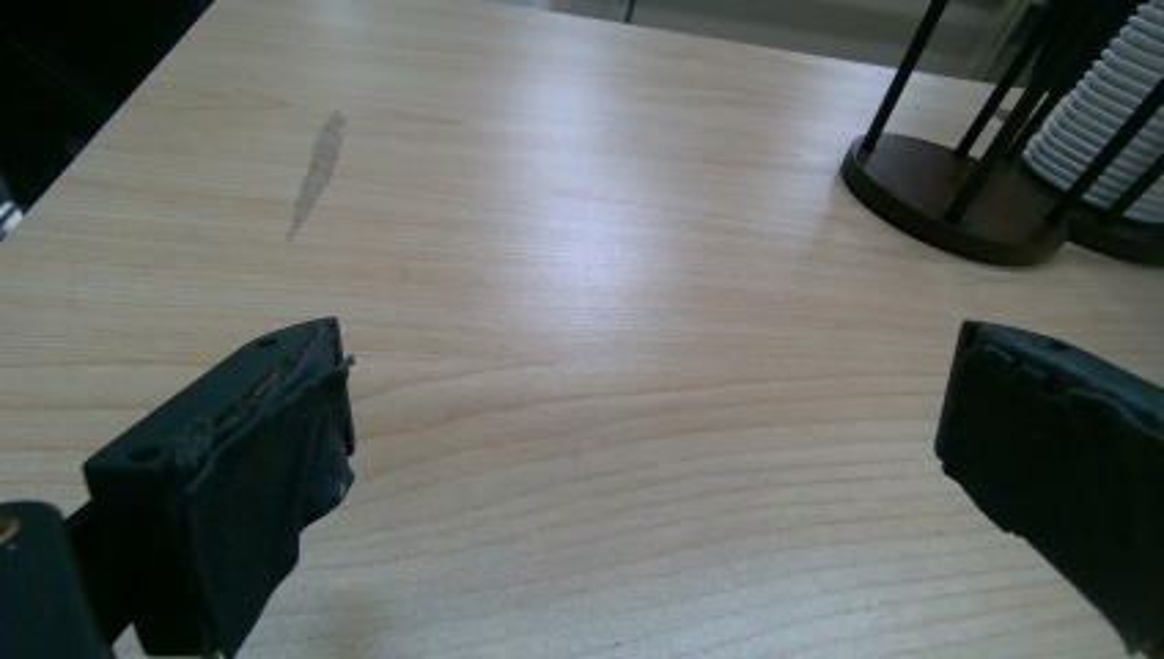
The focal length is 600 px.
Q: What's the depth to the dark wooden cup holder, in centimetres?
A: 28 cm.
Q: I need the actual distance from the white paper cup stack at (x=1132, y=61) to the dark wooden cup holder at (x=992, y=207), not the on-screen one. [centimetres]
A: Roughly 9 cm in a straight line.
